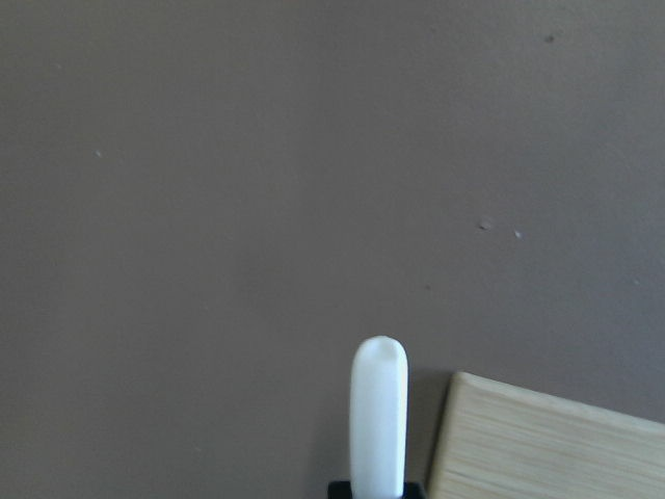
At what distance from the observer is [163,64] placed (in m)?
0.261

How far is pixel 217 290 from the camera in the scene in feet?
0.824

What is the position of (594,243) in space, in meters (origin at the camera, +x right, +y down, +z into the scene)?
(0.121, -0.002, 0.223)

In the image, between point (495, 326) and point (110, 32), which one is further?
point (110, 32)

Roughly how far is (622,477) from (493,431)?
55 millimetres

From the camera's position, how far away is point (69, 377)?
26.2 centimetres

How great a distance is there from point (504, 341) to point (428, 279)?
4.6 centimetres

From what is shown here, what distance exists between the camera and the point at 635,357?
0.714 feet

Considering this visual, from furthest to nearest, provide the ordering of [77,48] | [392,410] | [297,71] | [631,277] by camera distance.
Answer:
[77,48], [297,71], [631,277], [392,410]

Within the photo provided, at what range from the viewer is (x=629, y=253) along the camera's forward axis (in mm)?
220

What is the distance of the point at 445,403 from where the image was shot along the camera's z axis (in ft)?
0.750

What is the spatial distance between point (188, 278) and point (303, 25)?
0.476 feet

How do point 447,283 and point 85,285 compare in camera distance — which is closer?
point 447,283

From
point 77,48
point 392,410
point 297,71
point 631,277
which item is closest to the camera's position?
point 392,410

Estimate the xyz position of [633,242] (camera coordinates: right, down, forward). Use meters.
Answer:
(0.138, -0.002, 0.220)

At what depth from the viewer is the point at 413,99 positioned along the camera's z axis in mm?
239

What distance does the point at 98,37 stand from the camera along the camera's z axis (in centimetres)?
26.8

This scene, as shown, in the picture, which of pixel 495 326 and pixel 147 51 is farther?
pixel 147 51

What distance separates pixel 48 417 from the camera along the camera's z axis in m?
0.263

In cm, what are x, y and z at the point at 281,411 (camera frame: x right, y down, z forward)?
(-2.7, 8.2, 24.3)

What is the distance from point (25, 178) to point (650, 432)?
336 mm

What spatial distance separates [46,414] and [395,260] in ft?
0.685

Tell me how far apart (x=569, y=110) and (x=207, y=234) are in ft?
0.621
